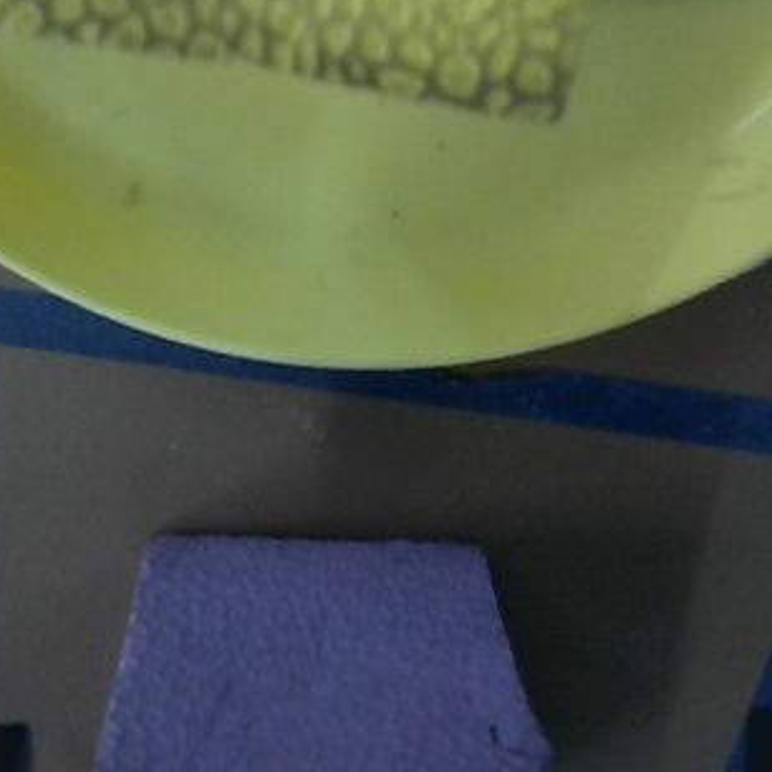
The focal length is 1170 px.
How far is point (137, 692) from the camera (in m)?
0.164
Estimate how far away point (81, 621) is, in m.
0.208
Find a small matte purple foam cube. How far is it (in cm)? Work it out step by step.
Pixel: (324, 725)
Endpoints: (104, 724), (536, 724)
Size in the image = 536 − 104 = 432 px
Actual size ≈ 5.9 cm
Depth = focal length × actual size ÷ size in the image = 1170 × 5.9 ÷ 432 = 16.0 cm
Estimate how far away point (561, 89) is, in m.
0.109
